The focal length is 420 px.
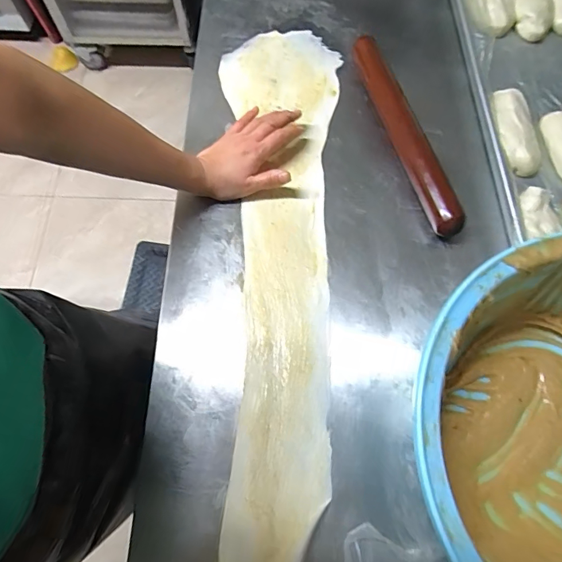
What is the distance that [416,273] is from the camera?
1.694 feet

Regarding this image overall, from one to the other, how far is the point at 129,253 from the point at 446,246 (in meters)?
1.21

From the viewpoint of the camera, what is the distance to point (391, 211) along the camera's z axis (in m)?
0.55

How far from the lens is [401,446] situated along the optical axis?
44.2 cm

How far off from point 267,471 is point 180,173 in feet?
1.14

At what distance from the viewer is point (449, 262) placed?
51.8cm

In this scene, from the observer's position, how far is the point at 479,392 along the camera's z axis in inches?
17.85

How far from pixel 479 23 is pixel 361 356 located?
542mm

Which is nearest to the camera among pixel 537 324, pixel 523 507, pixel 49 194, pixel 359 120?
pixel 523 507

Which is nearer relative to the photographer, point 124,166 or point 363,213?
point 124,166

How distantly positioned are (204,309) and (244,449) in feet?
0.54

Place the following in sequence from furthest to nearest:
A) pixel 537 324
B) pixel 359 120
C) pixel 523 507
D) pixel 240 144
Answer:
1. pixel 359 120
2. pixel 240 144
3. pixel 537 324
4. pixel 523 507

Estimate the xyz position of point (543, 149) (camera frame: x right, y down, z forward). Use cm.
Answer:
(36.0, -17.9, 57.3)

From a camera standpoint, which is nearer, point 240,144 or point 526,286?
point 526,286

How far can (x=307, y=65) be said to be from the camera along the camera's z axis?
636mm

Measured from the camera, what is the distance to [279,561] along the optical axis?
1.295 ft

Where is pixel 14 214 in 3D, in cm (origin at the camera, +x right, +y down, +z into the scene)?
(-95.9, -23.7, 151.9)

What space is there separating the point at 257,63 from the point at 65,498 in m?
0.61

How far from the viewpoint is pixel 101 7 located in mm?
1626

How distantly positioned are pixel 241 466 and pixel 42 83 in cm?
39.1

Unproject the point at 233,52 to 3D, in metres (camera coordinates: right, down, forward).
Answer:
(-0.074, -0.353, 0.655)

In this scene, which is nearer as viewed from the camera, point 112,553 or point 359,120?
point 359,120

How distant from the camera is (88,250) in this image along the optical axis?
1.50 meters
